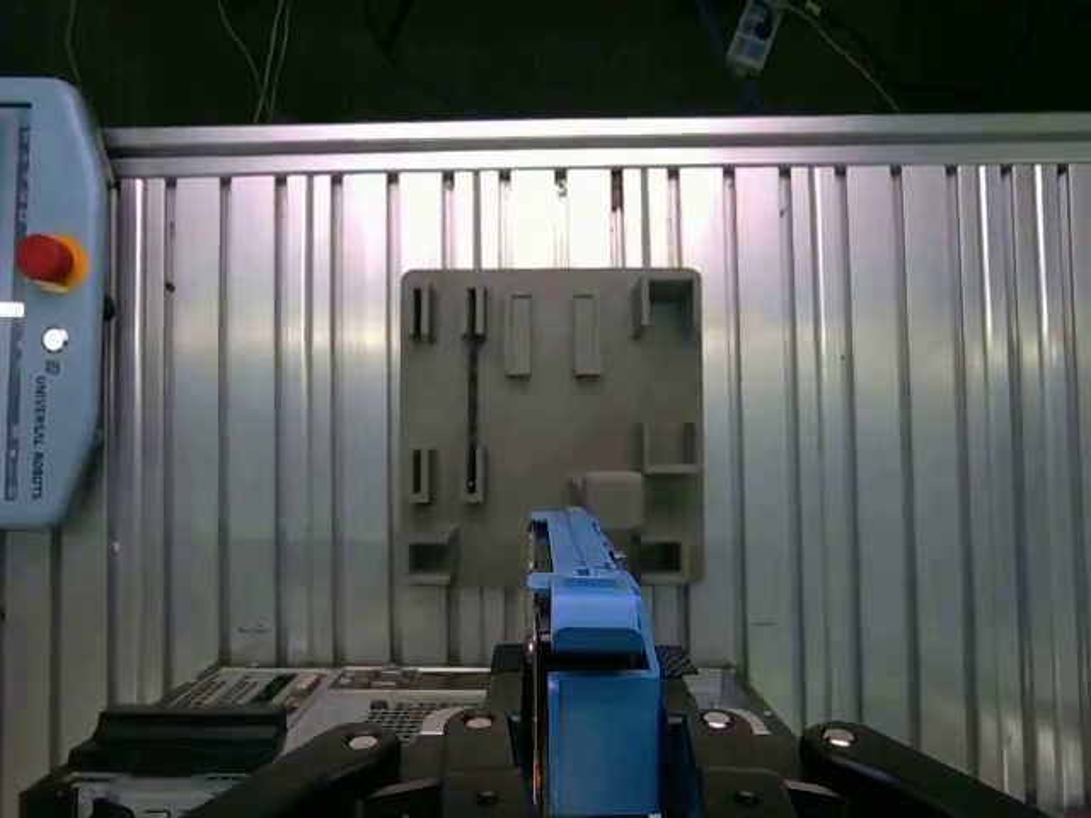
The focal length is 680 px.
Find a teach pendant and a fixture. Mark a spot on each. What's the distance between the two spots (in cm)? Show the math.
Teach pendant: pixel (43, 309), depth ≈ 43.7 cm
Fixture: pixel (546, 428), depth ≈ 46.4 cm
Offset in the image plane ≈ 33.8 cm
Depth offset = 46.4 - 43.7 = 2.7 cm
Total distance = sqrt(offset in the image plane^2 + depth offset^2) = sqrt(33.8^2 + 2.7^2) = 33.9 cm
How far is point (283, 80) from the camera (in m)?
1.342
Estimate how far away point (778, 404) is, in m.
0.474
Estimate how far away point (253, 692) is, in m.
0.408
